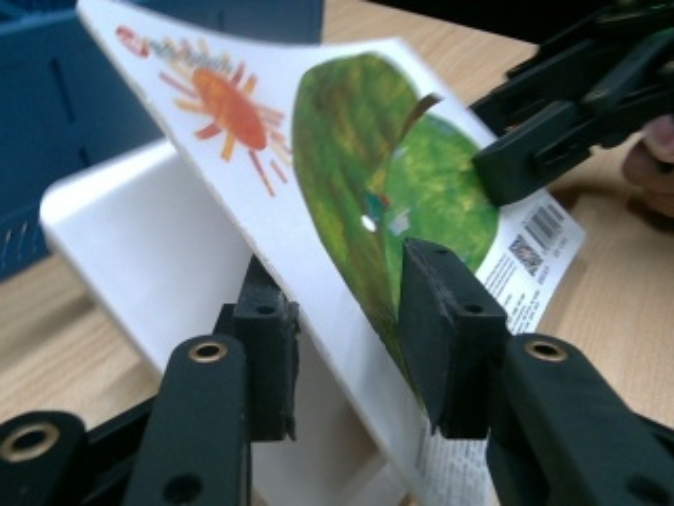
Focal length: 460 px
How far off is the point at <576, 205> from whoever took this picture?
257 millimetres
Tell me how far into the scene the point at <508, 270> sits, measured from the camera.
179 millimetres
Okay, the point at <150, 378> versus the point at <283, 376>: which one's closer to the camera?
The point at <283, 376>
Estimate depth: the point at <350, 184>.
142 millimetres
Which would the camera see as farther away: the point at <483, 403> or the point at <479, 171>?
The point at <479, 171>
